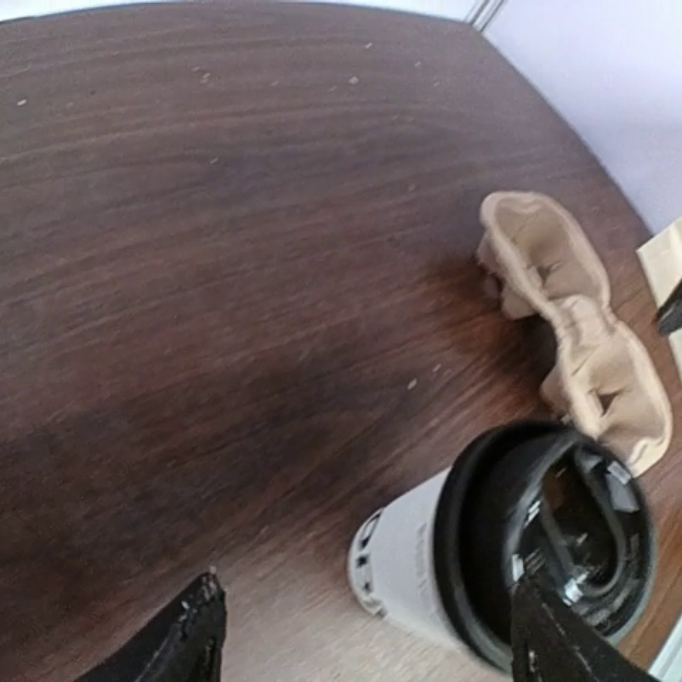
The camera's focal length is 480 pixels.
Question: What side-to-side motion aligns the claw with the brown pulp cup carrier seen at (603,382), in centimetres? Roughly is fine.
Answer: Roughly 17 cm to the right.

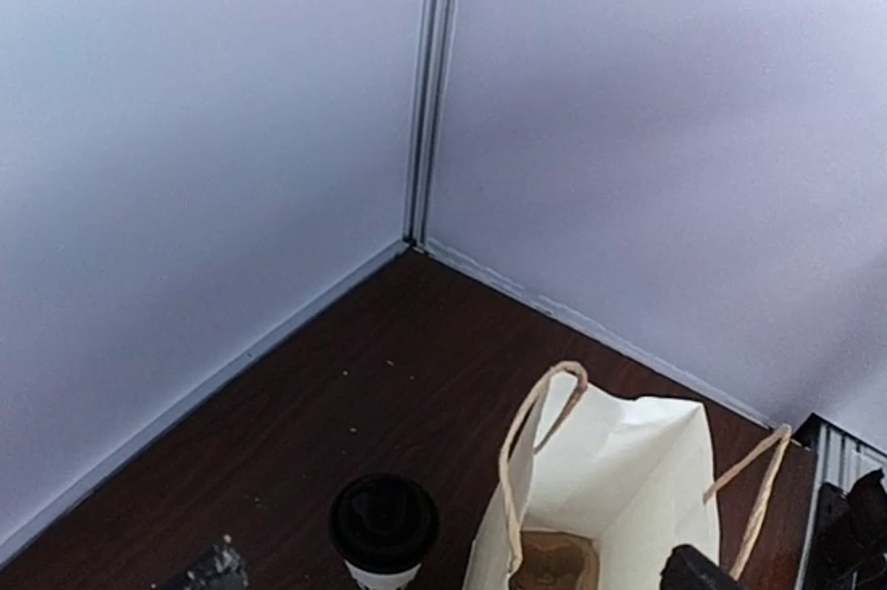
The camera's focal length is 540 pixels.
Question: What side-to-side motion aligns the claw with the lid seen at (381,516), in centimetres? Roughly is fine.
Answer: Roughly 6 cm to the left.

